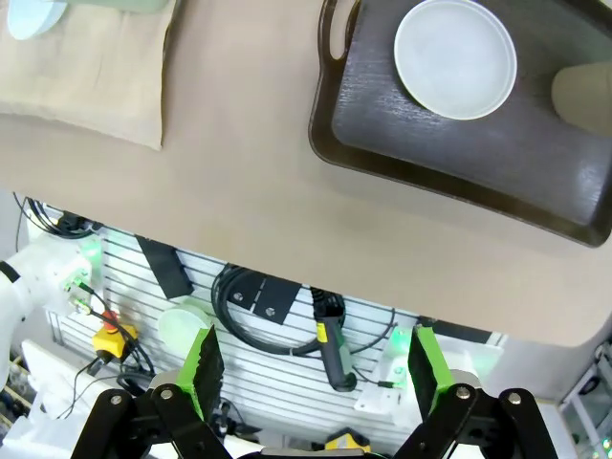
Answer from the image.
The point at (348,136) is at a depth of 0.342 m.
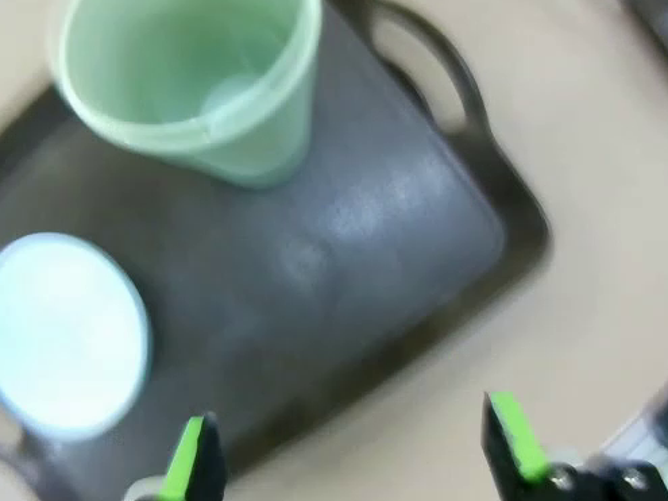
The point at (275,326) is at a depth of 0.292 m.
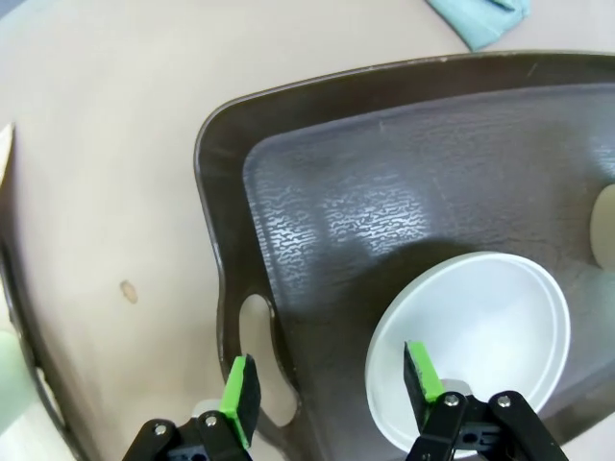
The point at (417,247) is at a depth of 0.194 m.
